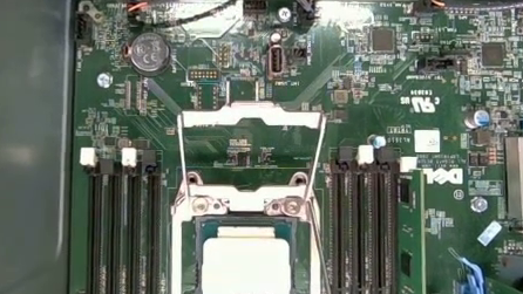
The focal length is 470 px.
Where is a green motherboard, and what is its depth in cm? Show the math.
Position in the image: (381, 109)
Edge pixels: (70, 189), (509, 199)
Size in the image = √((509 - 70)² + (199 - 189)²) = 439 px
Actual size ≈ 22.7 cm
Depth = focal length × actual size / size in the image = 470 × 22.7 / 439 = 24.3 cm
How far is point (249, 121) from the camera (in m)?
0.24
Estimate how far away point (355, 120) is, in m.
0.24
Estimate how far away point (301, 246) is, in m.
0.23
